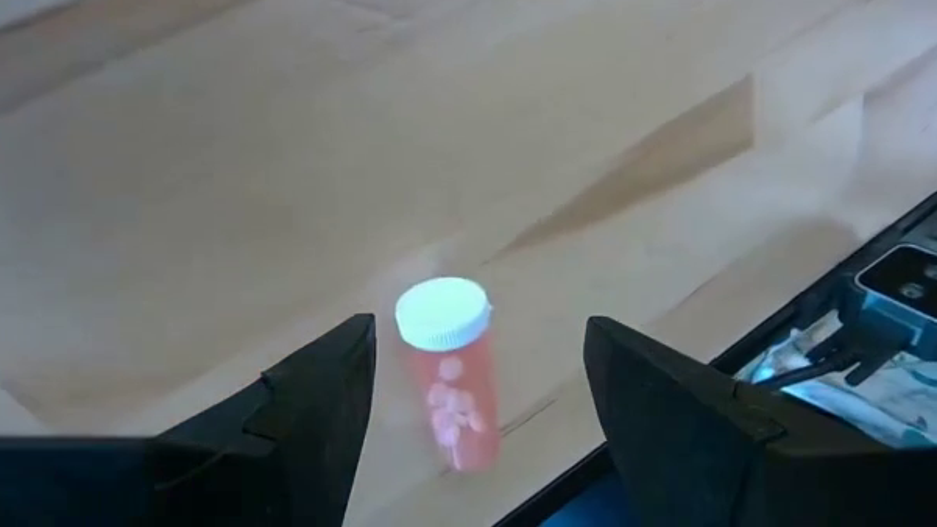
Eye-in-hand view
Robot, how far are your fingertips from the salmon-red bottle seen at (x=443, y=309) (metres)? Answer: 0.045 m
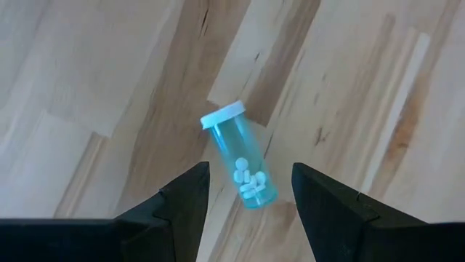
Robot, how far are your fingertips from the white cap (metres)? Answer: 0.051 m
